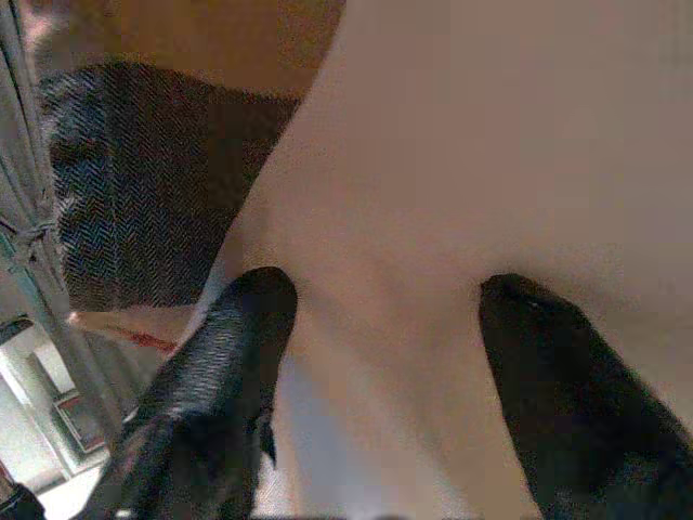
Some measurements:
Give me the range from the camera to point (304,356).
10.9 cm.

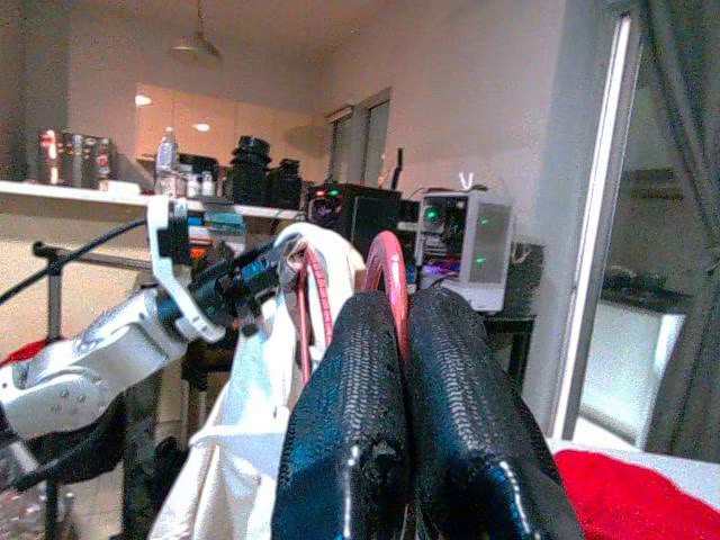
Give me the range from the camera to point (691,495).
55.7 cm.

